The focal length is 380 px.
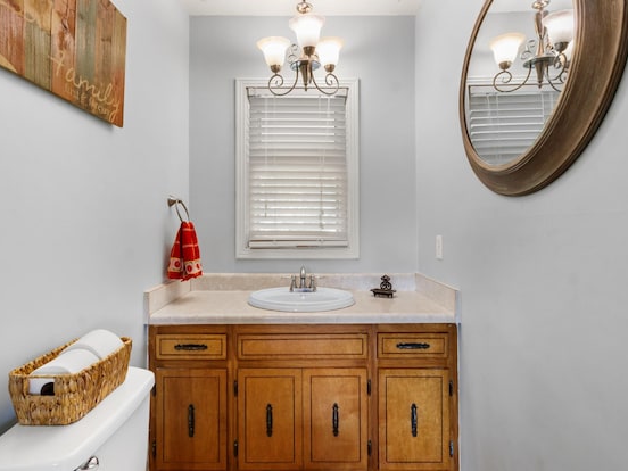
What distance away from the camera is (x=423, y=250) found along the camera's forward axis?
2.25 meters

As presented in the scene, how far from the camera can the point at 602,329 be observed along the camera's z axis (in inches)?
35.6

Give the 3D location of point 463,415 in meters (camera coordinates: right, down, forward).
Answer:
(0.66, 0.79, 1.71)

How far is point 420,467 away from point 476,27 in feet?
6.19

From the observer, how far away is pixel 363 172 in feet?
7.82

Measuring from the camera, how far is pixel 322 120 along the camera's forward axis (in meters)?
2.37

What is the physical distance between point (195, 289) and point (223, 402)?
31.4 inches

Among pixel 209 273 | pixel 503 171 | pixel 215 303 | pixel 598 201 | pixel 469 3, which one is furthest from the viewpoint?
pixel 209 273

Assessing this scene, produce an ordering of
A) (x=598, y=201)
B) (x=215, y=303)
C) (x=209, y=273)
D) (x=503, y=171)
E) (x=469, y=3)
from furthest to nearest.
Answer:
(x=209, y=273)
(x=215, y=303)
(x=469, y=3)
(x=503, y=171)
(x=598, y=201)

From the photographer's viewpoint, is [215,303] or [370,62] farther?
[370,62]

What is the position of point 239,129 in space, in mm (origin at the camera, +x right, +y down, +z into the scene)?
(-463, -657, 2336)

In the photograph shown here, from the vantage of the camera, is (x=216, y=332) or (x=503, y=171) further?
(x=216, y=332)

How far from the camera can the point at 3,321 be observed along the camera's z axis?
0.88 meters

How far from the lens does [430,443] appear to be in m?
1.77

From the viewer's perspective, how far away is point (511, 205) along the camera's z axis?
1.28 meters

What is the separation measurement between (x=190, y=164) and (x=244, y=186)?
0.36 m

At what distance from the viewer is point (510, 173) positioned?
4.00 feet

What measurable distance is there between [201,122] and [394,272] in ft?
4.97

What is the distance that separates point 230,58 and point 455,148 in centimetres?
147

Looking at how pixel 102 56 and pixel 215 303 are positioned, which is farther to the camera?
pixel 215 303

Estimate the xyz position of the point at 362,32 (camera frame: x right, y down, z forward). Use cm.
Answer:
(29, -125, 237)

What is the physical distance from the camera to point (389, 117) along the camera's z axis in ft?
7.82

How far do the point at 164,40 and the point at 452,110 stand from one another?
1478 millimetres
